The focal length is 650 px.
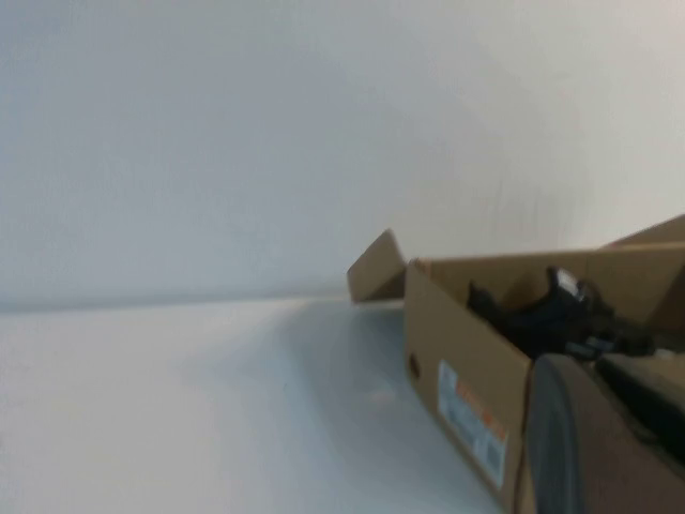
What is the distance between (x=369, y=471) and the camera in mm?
495

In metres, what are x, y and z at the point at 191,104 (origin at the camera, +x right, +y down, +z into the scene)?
(-0.160, -0.181, 0.705)

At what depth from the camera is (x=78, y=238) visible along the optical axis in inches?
29.29

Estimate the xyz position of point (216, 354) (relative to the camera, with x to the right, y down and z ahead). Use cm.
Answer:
(-12.6, 8.6, 67.0)

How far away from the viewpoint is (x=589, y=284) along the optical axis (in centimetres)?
63.4

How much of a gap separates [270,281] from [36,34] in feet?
1.206

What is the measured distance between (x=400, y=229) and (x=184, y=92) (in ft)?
1.016

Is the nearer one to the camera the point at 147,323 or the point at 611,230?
the point at 147,323

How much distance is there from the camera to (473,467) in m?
0.472

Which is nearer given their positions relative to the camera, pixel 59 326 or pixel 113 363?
pixel 113 363

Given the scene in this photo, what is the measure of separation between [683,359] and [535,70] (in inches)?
18.63

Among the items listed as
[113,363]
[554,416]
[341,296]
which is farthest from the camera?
[341,296]

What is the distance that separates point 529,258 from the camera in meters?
0.617

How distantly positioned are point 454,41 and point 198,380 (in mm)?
471

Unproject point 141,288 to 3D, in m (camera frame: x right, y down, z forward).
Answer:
(-0.238, 0.021, 0.788)

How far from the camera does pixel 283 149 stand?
2.468 feet

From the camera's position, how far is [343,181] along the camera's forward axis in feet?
2.579

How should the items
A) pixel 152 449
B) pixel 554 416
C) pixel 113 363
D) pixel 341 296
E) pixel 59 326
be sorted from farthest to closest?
pixel 341 296 → pixel 59 326 → pixel 113 363 → pixel 152 449 → pixel 554 416

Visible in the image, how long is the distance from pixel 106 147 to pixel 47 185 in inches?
3.03

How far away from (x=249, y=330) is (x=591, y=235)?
0.493 metres

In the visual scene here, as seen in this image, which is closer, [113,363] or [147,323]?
[113,363]

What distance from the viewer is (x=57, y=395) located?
1.932ft

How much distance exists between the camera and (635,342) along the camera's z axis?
0.572 metres
